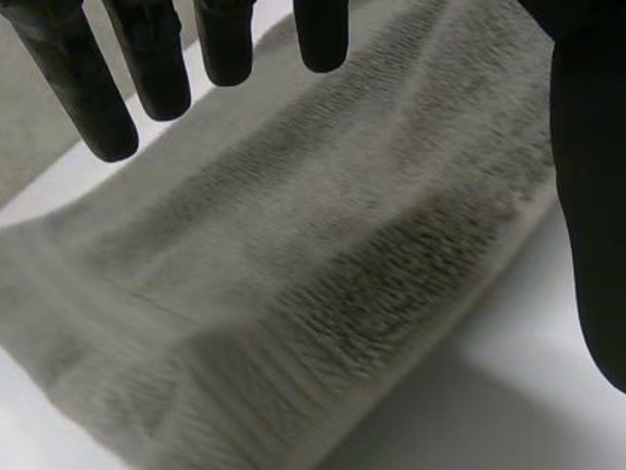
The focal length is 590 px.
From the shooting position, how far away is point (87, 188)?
0.55m

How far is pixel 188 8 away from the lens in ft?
2.30

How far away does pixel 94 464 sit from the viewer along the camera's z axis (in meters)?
0.24

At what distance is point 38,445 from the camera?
0.27 metres

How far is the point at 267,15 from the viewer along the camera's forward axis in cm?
65.1

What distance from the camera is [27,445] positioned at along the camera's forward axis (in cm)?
27.5

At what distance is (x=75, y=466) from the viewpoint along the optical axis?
0.24 meters

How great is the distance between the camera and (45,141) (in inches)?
25.73

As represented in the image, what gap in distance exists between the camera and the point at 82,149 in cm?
63.8
